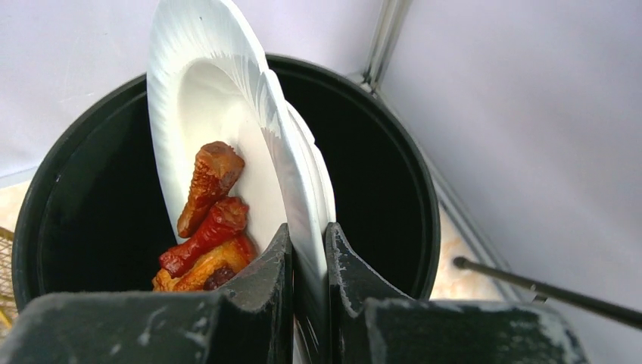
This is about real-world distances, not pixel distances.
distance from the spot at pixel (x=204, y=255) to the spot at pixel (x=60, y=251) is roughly 9 cm
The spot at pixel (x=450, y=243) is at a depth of 48 cm.
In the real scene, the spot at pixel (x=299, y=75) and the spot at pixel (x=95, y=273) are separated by 20 cm, point to point.
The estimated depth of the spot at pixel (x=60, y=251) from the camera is 19 cm.
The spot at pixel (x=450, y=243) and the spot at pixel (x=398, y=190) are 30 cm apart.
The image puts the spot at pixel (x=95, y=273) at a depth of 22 cm.
